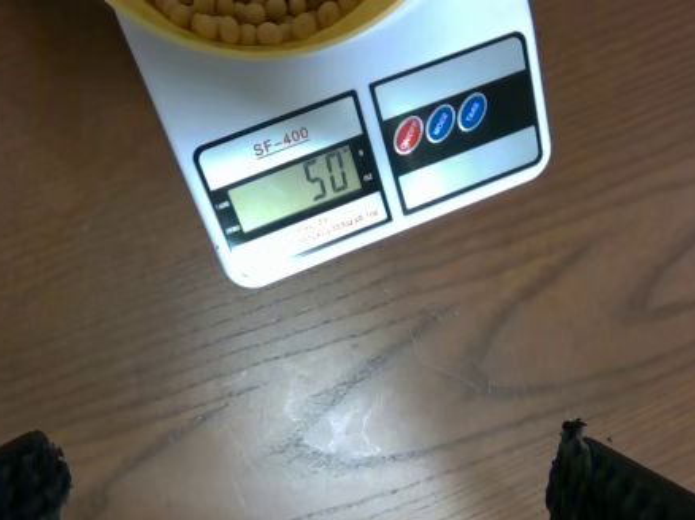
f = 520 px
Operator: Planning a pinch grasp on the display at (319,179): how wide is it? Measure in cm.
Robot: For the display at (319,179), the width is 1.8cm.
